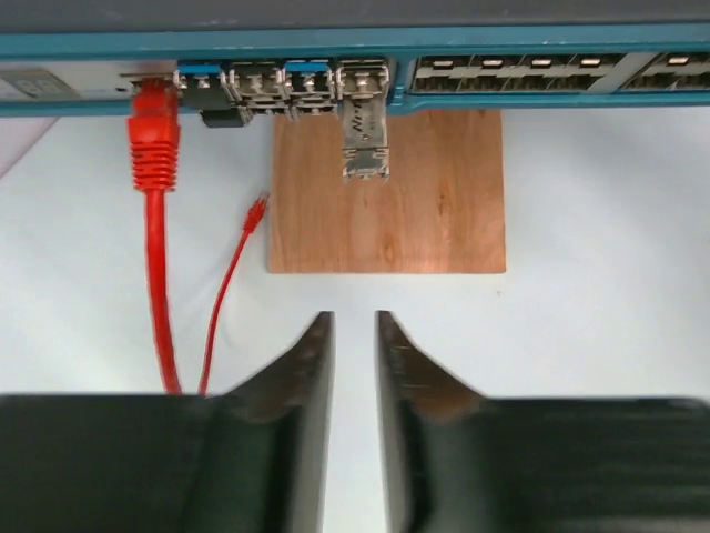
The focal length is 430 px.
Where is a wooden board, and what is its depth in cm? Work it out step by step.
Pixel: (435, 219)
Opposite edges: (272, 191), (503, 191)
Span in pixels = 503 − 272 = 231 px
Actual span ≈ 21.7 cm
Depth = focal length × actual span / span in pixels = 430 × 21.7 / 231 = 40.4 cm
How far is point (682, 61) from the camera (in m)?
0.124
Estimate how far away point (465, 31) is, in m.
0.109
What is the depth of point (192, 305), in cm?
41.6
